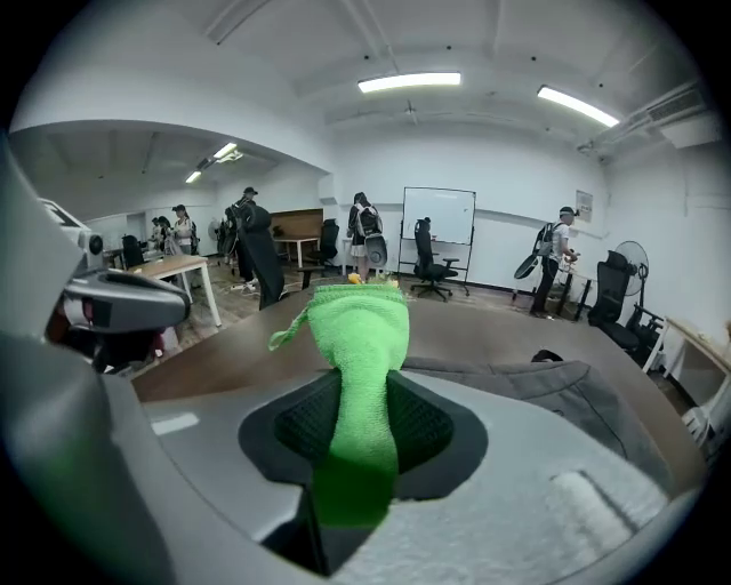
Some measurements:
[INFO] shallower of the point at x=281, y=171 and the point at x=214, y=342: the point at x=214, y=342
[INFO] closer one (the point at x=347, y=241, the point at x=304, y=391): the point at x=304, y=391
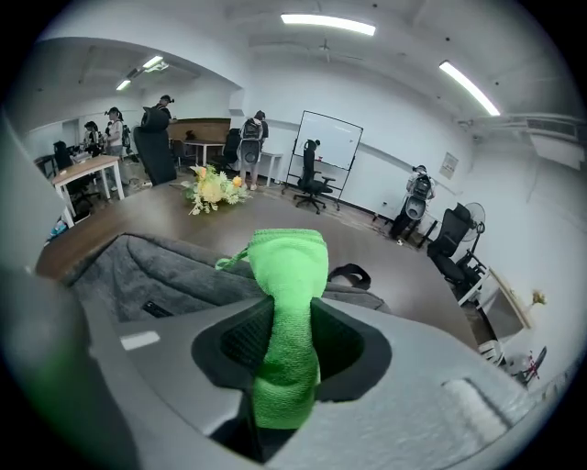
[INFO] shallower of the point at x=340, y=115 and the point at x=335, y=336: the point at x=335, y=336
[INFO] closer one (the point at x=195, y=162, the point at x=336, y=297): the point at x=336, y=297
